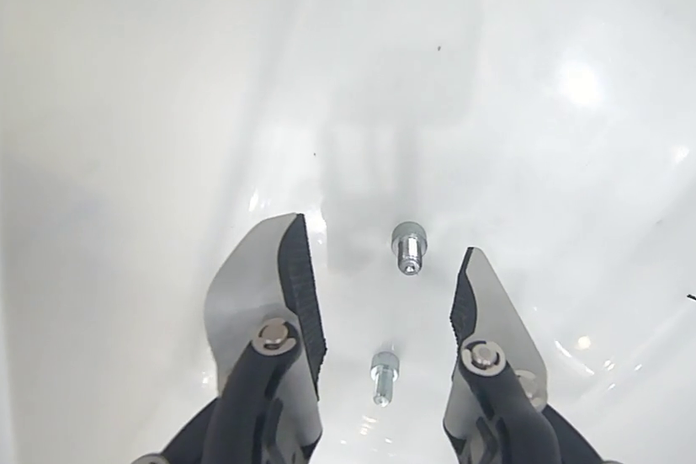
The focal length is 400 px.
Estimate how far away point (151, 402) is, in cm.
20.4
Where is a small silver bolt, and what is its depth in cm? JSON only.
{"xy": [384, 365], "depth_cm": 17.2}
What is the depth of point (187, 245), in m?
0.16
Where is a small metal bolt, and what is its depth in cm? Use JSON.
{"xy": [411, 239], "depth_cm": 14.1}
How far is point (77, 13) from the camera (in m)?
0.12
